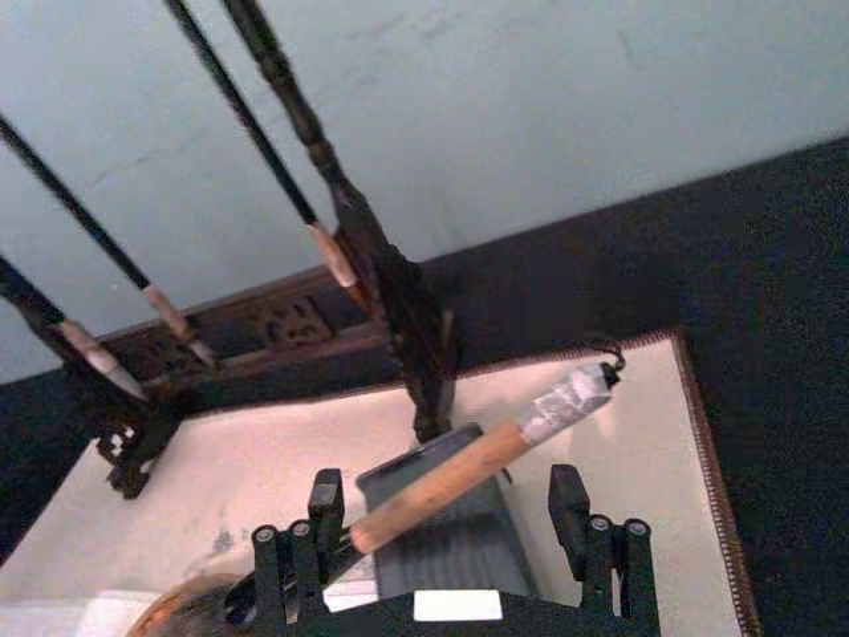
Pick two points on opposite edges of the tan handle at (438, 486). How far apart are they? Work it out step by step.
Actual size ≈ 1.3 cm
Opposite edges: (429, 473), (449, 503)
Size in the image = sqrt((449 - 429)^2 + (503 - 473)^2) = 36 px
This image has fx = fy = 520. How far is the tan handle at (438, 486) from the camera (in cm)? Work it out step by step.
Distance from the camera = focal length * actual size / size in the image = 520 * 1.3 / 36 = 18.8 cm
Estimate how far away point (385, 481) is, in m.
0.231
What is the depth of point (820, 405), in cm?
22.3
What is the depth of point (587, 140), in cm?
38.0
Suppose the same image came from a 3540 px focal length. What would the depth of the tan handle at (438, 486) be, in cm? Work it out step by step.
Distance from the camera = focal length * actual size / size in the image = 3540 * 1.3 / 36 = 127.8 cm
